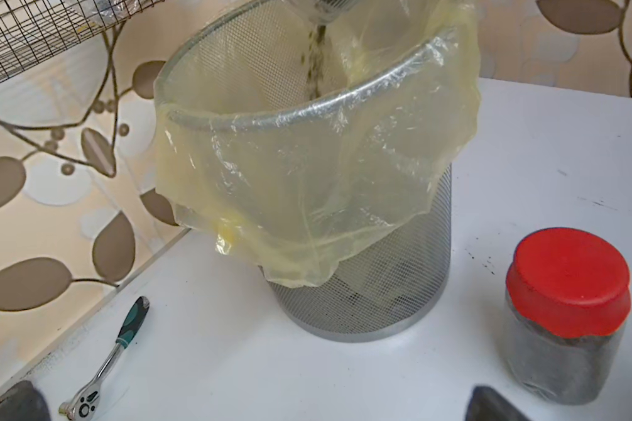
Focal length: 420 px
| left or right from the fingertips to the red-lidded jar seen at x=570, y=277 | right |
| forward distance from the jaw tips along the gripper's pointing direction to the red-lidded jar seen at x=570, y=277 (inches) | 6.2 |
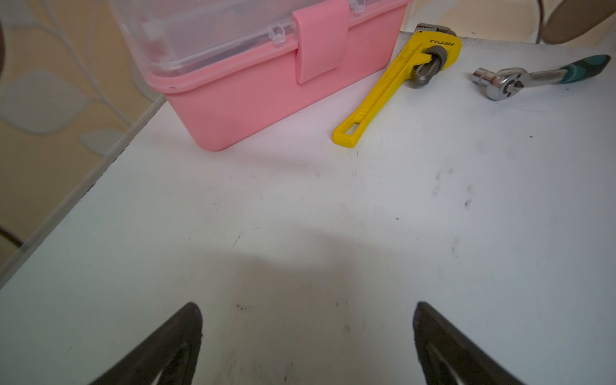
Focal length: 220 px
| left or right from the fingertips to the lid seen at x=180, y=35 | left |
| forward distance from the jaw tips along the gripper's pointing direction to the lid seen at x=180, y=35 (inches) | 4.2 |
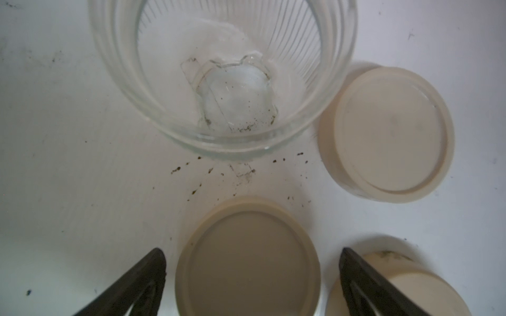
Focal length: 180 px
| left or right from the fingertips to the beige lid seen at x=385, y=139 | right |
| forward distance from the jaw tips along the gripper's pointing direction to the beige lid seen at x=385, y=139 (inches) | 1.7 |
